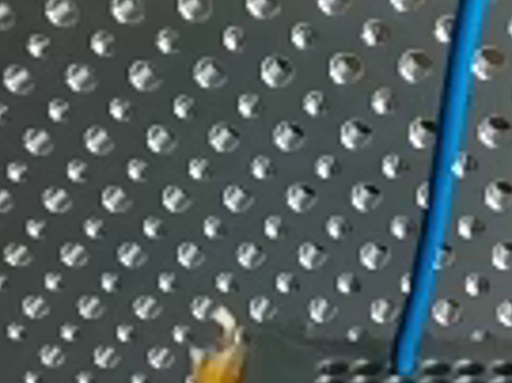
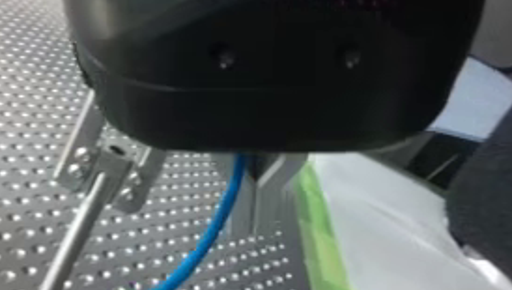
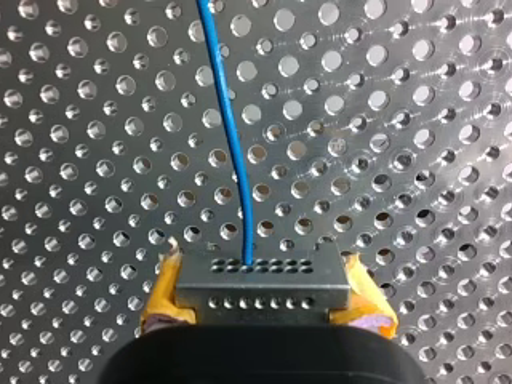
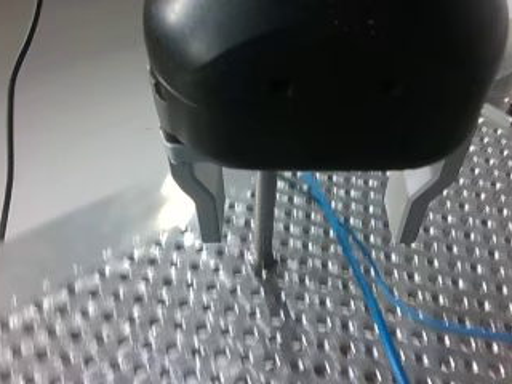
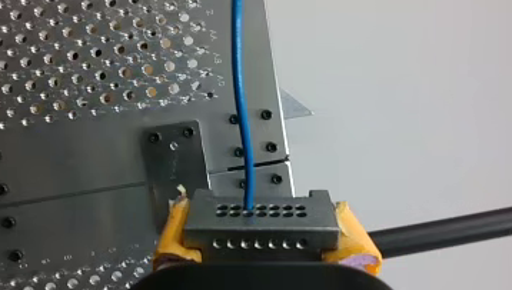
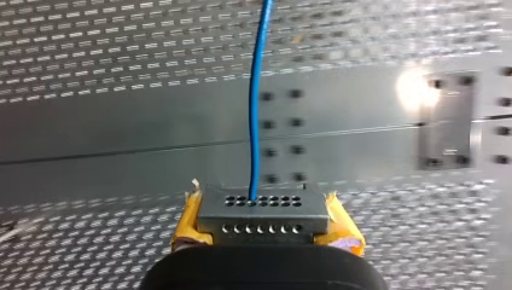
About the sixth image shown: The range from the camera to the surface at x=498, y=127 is 37.5 centimetres.
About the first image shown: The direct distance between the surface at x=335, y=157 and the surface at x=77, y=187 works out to 8.5 centimetres.
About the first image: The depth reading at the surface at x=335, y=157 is 32.9 centimetres.
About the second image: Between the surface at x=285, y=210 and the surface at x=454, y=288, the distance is 22.8 centimetres.
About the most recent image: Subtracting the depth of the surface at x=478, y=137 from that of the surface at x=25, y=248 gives 6.0 centimetres.
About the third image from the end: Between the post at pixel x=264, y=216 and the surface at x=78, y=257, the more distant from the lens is the surface at x=78, y=257.
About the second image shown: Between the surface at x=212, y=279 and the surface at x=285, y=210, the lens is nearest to the surface at x=212, y=279.
